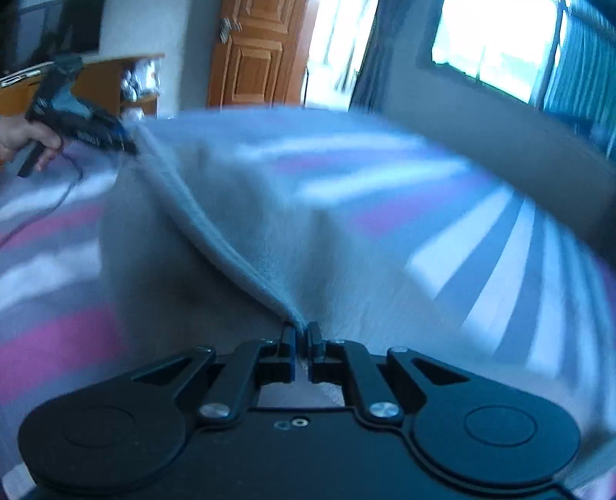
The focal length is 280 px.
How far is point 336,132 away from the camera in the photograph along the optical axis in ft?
2.733

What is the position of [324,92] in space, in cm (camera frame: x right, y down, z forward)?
(31.7, -225.0, 338.9)

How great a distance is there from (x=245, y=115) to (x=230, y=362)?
2.889 feet

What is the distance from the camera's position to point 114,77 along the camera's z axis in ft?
3.702

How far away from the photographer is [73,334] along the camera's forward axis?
18.9 centimetres

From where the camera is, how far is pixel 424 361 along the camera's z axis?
0.080 metres

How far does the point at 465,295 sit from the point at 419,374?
0.341 m

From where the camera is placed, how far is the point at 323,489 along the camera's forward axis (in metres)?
0.036

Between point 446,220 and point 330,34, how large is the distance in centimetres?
398.7

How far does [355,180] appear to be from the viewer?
1.825 ft

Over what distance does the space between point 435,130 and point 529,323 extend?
1673 mm

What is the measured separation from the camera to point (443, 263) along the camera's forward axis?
0.397 m

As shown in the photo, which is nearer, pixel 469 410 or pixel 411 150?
pixel 469 410

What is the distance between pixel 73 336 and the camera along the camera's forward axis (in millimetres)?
188

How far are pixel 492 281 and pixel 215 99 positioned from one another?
2.263 meters

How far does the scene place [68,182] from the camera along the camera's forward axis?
0.358 metres

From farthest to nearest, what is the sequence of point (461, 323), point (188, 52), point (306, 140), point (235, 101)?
point (235, 101)
point (188, 52)
point (306, 140)
point (461, 323)

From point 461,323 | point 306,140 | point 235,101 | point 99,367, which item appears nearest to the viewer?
point 99,367

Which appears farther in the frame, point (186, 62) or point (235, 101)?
point (235, 101)

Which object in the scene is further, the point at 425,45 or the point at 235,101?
the point at 235,101

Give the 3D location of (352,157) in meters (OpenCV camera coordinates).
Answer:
(0.127, -0.252, 0.669)

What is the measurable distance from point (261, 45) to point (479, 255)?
7.528 ft

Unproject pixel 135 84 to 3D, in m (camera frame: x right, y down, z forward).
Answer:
(-1.030, -1.094, 1.322)
